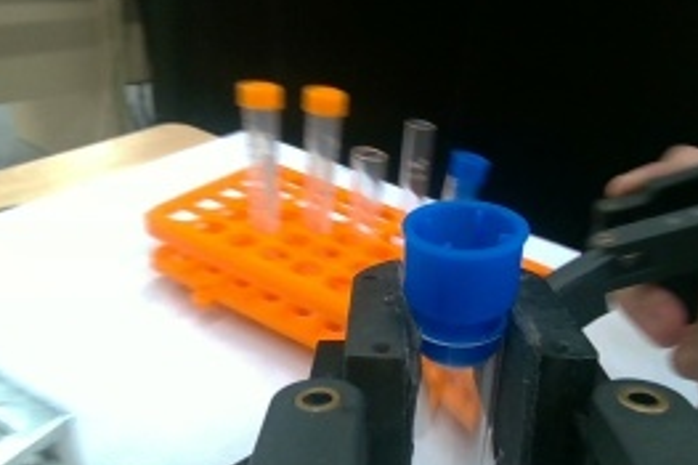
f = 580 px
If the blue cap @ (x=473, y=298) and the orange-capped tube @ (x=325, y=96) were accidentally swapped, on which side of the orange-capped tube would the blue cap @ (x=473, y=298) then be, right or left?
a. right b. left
b
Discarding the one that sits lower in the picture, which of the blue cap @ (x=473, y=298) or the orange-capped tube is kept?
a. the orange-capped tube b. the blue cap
a
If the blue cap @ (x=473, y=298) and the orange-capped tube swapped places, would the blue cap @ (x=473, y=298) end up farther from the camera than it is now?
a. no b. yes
b
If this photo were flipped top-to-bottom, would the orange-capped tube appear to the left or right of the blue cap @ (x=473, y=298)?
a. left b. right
a
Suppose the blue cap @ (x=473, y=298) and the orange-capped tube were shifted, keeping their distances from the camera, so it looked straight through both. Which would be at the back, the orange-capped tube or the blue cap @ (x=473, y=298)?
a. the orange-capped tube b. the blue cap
a
